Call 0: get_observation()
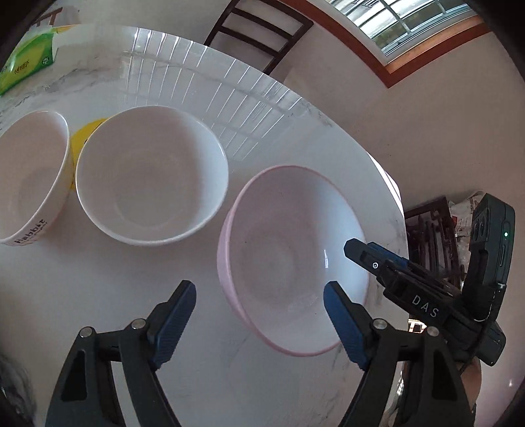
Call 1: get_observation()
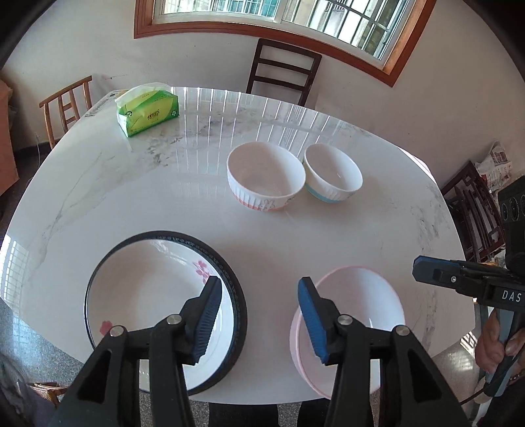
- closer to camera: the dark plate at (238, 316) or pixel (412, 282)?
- The dark plate at (238, 316).
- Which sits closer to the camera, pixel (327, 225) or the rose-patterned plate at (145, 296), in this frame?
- The rose-patterned plate at (145, 296).
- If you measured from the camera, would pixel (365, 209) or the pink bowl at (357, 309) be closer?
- The pink bowl at (357, 309).
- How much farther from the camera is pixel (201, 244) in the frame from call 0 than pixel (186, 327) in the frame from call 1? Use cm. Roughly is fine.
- 11 cm.
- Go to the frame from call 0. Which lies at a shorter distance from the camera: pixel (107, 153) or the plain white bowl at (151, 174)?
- Pixel (107, 153).
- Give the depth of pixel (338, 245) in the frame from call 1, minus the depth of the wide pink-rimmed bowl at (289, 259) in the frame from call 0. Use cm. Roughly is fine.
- 11 cm.
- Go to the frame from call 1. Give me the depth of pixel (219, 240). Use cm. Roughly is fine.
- 27 cm.
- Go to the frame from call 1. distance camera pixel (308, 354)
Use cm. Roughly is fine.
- 20 cm.
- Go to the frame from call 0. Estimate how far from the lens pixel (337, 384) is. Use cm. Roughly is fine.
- 22 cm.
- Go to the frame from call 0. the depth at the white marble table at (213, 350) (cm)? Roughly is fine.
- 16 cm.
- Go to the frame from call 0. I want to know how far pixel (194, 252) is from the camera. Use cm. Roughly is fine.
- 18 cm.
